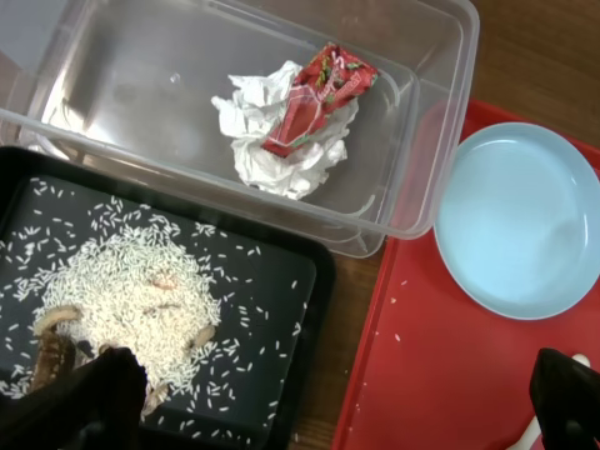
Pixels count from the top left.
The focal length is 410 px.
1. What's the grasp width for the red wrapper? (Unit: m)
around 0.039 m
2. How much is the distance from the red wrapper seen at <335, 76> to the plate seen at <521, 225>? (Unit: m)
around 0.227 m
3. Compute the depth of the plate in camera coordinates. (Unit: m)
around 0.394 m
